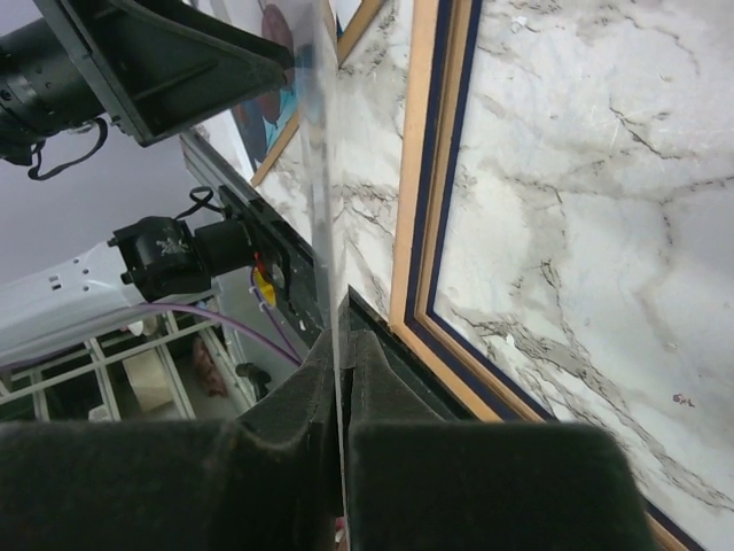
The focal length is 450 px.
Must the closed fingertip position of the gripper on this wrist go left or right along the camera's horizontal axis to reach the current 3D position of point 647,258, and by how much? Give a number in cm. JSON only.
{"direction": "right", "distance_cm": 10.6}

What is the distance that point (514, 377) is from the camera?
0.804 feet

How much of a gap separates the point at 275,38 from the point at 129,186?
512 mm

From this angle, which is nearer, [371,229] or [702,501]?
[702,501]

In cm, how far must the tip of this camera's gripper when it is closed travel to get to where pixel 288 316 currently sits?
41.9

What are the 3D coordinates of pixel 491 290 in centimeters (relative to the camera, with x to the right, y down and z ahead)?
(6.4, 0.7, 23.7)

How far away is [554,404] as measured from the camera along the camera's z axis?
226 millimetres

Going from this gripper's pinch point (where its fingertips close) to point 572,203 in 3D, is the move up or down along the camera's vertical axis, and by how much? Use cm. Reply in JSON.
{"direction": "up", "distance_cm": 4.9}

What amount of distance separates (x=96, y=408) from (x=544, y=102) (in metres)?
2.863

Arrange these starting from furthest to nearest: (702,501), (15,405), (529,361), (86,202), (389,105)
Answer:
(15,405) > (86,202) > (389,105) > (529,361) > (702,501)

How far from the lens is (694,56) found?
0.130 m

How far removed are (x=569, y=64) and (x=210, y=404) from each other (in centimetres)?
288.4

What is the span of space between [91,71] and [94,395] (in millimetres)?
2789

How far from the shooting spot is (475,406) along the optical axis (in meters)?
0.251

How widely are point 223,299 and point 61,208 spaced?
311mm

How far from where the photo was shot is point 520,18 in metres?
0.171

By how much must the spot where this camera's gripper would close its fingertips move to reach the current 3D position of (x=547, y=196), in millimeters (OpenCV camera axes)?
(81, -54, 39)

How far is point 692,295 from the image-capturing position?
0.153 metres

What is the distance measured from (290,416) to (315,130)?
0.293m

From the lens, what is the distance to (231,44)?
23.9 cm

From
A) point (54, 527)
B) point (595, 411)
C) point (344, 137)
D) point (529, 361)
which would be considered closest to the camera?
point (54, 527)

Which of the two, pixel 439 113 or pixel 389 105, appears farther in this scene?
pixel 389 105

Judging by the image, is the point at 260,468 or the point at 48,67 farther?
the point at 48,67

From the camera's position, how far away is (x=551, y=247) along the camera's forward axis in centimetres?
19.6

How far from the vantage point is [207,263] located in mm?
519

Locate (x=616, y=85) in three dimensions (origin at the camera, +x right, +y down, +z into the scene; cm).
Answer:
(8.3, -6.5, 15.0)

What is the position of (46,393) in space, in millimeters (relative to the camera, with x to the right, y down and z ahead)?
(-1769, 629, 2431)
